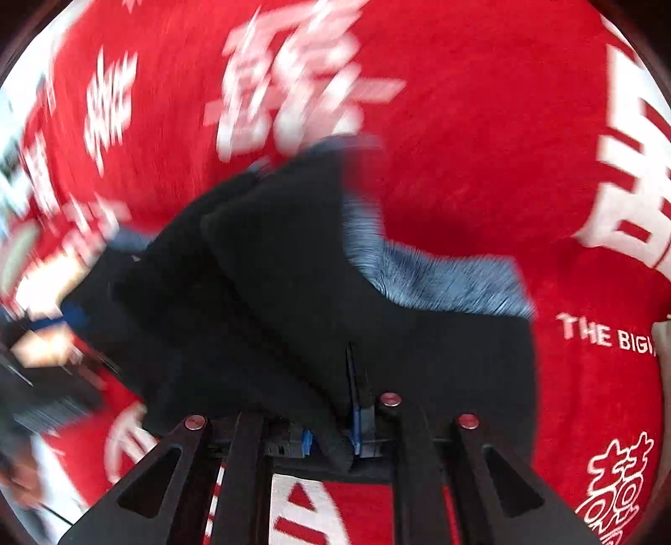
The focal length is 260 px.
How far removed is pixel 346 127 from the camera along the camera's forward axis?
0.618 feet

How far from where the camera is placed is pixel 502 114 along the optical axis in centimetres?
13.3

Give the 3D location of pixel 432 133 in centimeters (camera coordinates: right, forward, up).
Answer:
(8.5, 16.9, 12.6)

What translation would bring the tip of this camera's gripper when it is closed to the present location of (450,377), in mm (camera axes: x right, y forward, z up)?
(70, 1, -15)

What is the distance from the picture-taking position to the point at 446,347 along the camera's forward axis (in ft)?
0.461

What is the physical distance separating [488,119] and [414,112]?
0.063m

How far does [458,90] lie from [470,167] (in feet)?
0.222

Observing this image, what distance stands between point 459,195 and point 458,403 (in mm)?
171

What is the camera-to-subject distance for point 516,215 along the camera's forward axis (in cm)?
18.5

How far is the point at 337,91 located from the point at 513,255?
227 millimetres

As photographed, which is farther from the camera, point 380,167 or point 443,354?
point 380,167

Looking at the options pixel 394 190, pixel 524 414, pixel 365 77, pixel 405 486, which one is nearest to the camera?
pixel 405 486

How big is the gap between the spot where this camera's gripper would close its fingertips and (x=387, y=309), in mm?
52

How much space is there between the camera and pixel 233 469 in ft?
0.157

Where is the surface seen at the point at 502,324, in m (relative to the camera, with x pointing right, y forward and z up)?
(0.116, 0.141, -0.024)

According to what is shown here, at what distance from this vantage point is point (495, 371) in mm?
127

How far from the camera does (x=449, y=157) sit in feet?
0.581

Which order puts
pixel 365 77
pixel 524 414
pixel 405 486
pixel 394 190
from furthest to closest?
pixel 394 190 > pixel 365 77 > pixel 524 414 > pixel 405 486

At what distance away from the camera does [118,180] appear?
321mm

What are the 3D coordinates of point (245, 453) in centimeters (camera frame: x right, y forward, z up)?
(-2.1, 5.4, -4.3)

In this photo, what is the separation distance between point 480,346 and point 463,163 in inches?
5.80

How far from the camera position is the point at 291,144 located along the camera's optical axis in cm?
21.4

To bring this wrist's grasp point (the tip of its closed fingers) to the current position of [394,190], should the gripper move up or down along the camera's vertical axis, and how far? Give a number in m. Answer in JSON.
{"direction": "up", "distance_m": 0.124}

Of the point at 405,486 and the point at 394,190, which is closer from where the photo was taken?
the point at 405,486

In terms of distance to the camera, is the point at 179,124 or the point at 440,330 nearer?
the point at 440,330

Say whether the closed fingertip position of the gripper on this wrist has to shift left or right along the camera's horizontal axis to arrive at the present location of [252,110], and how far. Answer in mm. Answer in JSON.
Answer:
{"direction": "left", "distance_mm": 74}
